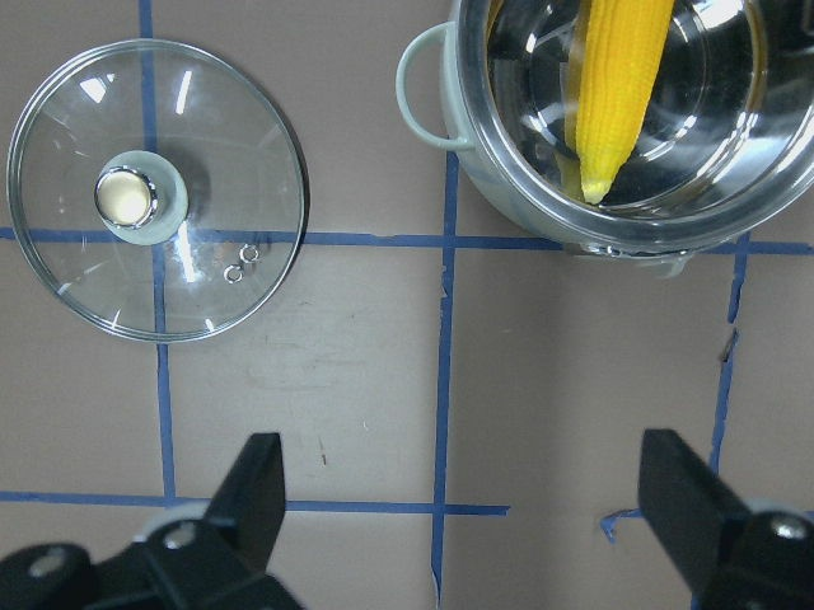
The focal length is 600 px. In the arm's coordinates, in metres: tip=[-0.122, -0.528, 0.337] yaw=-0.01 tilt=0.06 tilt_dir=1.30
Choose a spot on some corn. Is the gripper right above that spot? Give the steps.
Corn: pixel (626, 37)
Where the gripper would land: (435, 288)
Gap right in the image ≈ 0.117 m
Gap up in the image ≈ 0.166 m
Image right, in the arm's axes = (cos(yaw), sin(yaw)) = (cos(-0.01), sin(-0.01)) = (1.000, -0.010)
Image up, in the arm's axes = (-sin(yaw), cos(yaw)) = (0.010, 1.000)
Move = gap right × image right + gap up × image up = 0.117 × (1.000, -0.010) + 0.166 × (0.010, 1.000) = (0.119, 0.165) m
Goal = tip + move = (-0.122, -0.528) + (0.119, 0.165) = (-0.003, -0.363) m
Length of the move = √(0.119² + 0.165²) = 0.203 m
Lined up (within 0.02 m)? 0.203 ≥ 0.02, so no
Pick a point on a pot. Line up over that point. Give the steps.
Pot: pixel (719, 162)
Where the gripper would land: (435, 288)
Gap right in the image ≈ 0.198 m
Gap up in the image ≈ 0.093 m
Image right, in the arm's axes = (cos(yaw), sin(yaw)) = (cos(-0.01), sin(-0.01)) = (1.000, -0.010)
Image up, in the arm's axes = (-sin(yaw), cos(yaw)) = (0.010, 1.000)
Move = gap right × image right + gap up × image up = 0.198 × (1.000, -0.010) + 0.093 × (0.010, 1.000) = (0.199, 0.091) m
Goal = tip + move = (-0.122, -0.528) + (0.199, 0.091) = (0.077, -0.437) m
Length of the move = √(0.199² + 0.091²) = 0.219 m
Lined up before the move (within 0.02 m)? 0.219 ≥ 0.02, so no
